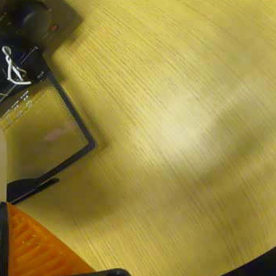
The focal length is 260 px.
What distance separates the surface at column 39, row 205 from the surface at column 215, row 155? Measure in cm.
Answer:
21.7
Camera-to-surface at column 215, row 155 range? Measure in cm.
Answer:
23.2
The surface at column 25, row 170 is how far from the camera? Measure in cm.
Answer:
30.6
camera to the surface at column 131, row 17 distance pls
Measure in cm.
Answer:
26.2
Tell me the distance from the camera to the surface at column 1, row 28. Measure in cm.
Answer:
18.9
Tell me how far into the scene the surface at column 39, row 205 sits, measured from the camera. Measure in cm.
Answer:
29.8
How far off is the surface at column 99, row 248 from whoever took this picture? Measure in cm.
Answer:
26.4
